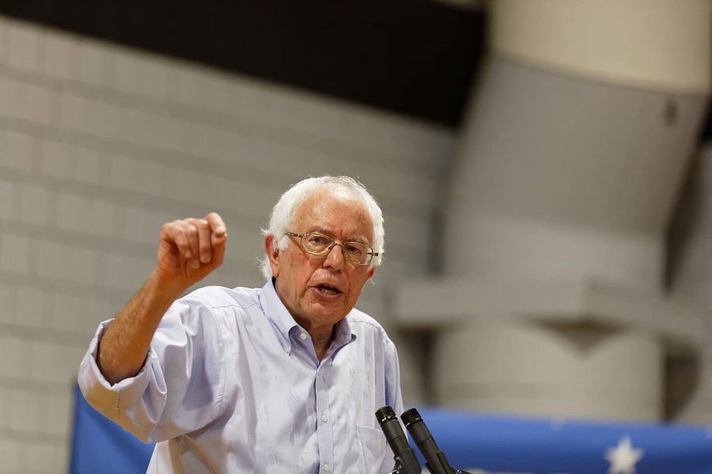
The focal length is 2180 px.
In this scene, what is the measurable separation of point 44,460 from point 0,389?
0.49m

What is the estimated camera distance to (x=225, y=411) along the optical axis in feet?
15.3

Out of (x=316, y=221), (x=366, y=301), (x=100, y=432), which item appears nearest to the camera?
(x=316, y=221)

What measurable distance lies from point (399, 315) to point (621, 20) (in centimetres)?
240

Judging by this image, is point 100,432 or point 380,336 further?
point 100,432

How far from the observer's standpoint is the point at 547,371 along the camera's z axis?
13344mm

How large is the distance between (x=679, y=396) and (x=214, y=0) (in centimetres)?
437

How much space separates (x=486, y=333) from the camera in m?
13.6

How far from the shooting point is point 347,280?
5000 mm

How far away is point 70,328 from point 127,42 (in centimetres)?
180

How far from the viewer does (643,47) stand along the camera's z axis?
13336 mm

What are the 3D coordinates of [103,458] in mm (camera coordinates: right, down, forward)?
(-955, 838, 8234)

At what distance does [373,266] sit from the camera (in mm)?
5227

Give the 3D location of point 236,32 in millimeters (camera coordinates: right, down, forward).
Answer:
(-726, -1247, 13297)

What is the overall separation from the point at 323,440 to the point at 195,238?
1.03 meters

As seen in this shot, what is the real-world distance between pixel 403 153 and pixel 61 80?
3.39m

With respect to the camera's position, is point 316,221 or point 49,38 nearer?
point 316,221

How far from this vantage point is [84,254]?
474 inches

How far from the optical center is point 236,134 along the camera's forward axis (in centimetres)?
1344

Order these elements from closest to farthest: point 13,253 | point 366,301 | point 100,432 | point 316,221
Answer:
1. point 316,221
2. point 100,432
3. point 13,253
4. point 366,301

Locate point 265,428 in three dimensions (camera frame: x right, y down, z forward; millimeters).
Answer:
(-195, 413, 4691)

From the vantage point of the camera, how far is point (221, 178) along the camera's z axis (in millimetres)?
13258
